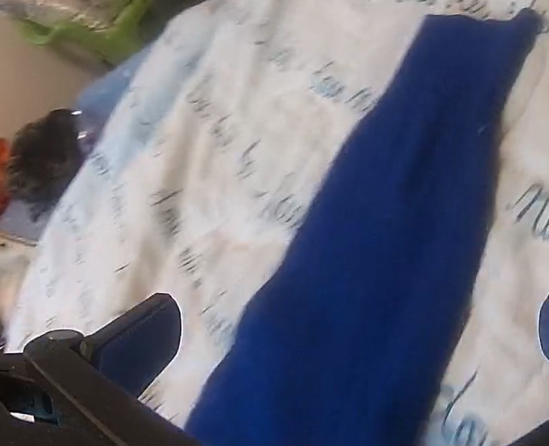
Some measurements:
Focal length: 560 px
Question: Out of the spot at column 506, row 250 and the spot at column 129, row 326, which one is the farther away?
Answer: spot at column 506, row 250

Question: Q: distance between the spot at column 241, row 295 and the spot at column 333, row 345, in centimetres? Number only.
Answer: 8.0

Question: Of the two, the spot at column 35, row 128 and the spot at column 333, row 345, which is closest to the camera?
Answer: spot at column 333, row 345

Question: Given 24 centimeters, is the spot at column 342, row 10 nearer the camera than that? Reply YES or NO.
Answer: NO

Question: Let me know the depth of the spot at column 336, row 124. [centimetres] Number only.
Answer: 26.9

